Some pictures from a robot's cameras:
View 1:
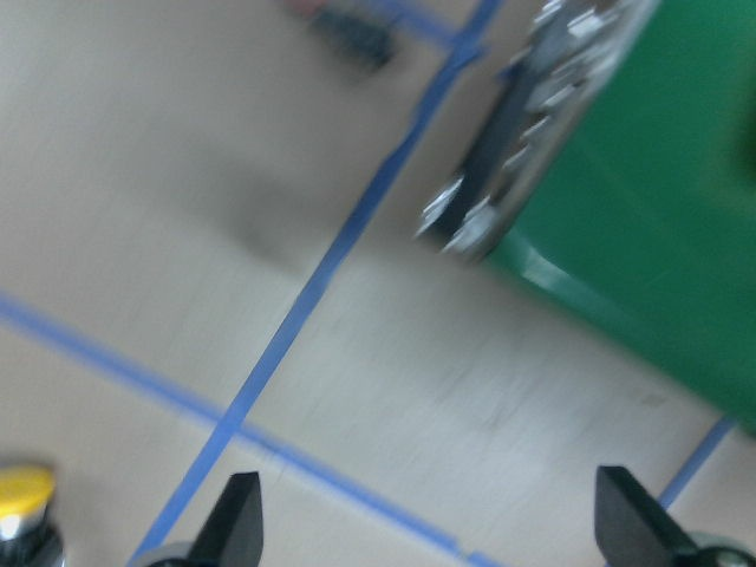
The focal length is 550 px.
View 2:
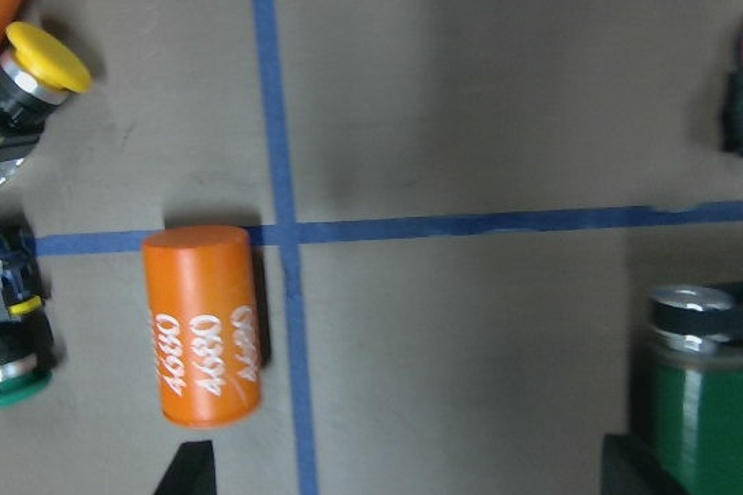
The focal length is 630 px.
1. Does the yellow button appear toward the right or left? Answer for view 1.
Left.
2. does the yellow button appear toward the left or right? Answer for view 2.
Left.
